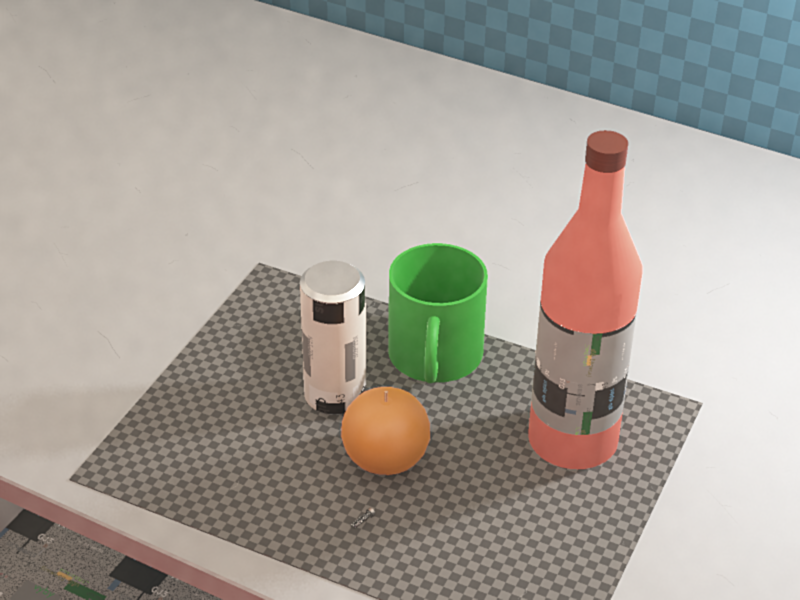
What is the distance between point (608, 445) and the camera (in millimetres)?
1283

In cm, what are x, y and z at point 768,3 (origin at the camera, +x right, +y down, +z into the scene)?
(37.1, -29.8, 156.1)

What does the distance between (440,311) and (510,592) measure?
25.3 cm

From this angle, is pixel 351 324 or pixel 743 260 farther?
pixel 743 260

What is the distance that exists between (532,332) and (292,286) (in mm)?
231

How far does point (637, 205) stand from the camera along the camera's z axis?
157.2 cm

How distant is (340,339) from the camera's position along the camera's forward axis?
1.27 m

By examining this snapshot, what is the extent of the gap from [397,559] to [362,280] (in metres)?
0.23

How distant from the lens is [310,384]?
1.32 meters

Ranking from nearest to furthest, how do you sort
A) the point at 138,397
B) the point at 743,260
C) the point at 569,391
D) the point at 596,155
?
the point at 596,155, the point at 569,391, the point at 138,397, the point at 743,260

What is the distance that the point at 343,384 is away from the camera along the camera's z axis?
1306 mm

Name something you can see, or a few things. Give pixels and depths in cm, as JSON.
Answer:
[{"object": "mug", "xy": [437, 328], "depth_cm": 130.5}, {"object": "bottle", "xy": [587, 319], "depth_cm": 118.2}]

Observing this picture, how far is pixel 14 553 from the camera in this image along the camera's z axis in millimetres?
2400

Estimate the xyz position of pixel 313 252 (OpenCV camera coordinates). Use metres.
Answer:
(-0.084, -0.046, 1.507)

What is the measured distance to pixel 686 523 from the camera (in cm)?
124.5

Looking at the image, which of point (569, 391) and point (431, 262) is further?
point (431, 262)

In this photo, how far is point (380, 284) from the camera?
147.1 centimetres

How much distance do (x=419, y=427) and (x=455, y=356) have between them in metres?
0.12
